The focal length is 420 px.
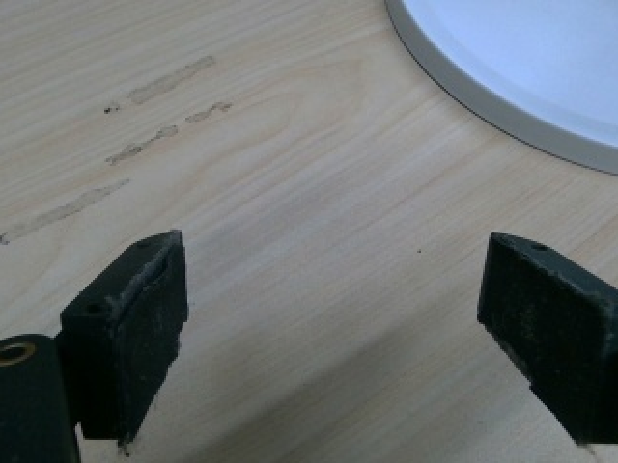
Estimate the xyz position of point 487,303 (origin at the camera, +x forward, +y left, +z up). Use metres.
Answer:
(0.095, -0.040, -0.016)

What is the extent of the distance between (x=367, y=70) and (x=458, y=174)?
0.194 feet

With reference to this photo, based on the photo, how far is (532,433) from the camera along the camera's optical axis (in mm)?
118

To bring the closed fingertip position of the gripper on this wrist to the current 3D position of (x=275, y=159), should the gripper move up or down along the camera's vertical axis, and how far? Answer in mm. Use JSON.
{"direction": "up", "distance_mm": 34}

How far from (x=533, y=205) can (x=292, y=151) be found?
8.8 centimetres

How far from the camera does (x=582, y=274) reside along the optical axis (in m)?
0.077

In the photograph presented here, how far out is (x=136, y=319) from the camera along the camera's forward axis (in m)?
0.072

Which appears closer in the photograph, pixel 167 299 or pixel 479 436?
pixel 167 299

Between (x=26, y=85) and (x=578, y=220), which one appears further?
(x=26, y=85)

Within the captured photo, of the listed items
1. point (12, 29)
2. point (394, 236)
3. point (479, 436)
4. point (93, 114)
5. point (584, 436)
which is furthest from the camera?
point (12, 29)

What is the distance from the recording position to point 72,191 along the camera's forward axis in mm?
149

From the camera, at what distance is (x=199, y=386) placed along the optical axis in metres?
0.122

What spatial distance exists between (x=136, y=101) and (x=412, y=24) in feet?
0.386

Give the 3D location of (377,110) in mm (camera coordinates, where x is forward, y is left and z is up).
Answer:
(166, -27, 47)

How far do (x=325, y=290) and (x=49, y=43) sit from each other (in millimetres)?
164

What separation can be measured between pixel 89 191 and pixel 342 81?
10.7 centimetres

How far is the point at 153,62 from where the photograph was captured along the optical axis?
0.176 m

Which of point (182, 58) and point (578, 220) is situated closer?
point (578, 220)

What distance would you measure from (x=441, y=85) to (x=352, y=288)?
0.093 meters

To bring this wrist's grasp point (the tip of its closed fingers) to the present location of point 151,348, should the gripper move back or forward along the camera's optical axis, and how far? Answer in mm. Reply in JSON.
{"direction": "back", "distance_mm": 36}

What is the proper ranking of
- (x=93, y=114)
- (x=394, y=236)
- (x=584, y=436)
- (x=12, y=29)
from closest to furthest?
(x=584, y=436), (x=394, y=236), (x=93, y=114), (x=12, y=29)

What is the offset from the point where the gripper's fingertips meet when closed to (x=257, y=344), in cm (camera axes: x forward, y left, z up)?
(1.3, 2.2, -2.7)

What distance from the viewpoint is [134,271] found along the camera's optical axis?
7.6 centimetres

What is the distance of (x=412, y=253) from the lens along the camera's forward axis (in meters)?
0.140

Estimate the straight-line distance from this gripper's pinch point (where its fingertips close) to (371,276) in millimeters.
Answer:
28

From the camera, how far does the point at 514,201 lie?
0.489 ft

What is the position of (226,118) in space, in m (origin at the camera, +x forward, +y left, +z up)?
(0.163, 0.032, 0.044)
